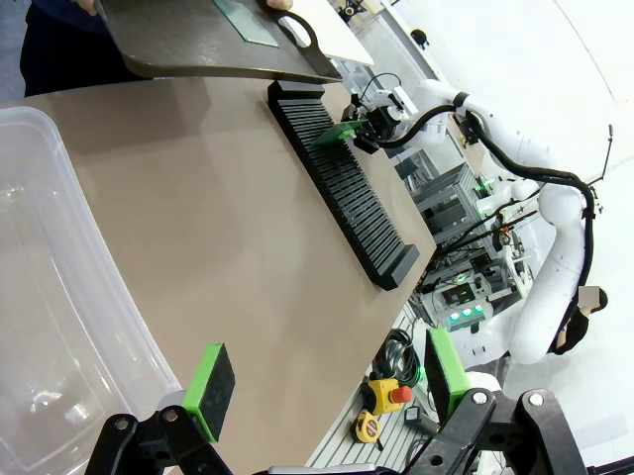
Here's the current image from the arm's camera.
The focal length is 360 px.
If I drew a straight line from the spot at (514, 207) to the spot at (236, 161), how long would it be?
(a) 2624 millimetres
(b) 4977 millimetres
(a) 2624 millimetres
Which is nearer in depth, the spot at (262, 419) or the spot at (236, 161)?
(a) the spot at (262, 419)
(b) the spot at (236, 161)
(a) the spot at (262, 419)
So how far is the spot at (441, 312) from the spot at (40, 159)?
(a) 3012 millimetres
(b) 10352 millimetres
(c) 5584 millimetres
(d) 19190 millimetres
(a) 3012 millimetres
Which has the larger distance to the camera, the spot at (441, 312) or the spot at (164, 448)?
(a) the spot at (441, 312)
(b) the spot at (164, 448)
(a) the spot at (441, 312)
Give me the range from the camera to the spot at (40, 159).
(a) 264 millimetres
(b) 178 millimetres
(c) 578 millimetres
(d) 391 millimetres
(a) 264 millimetres
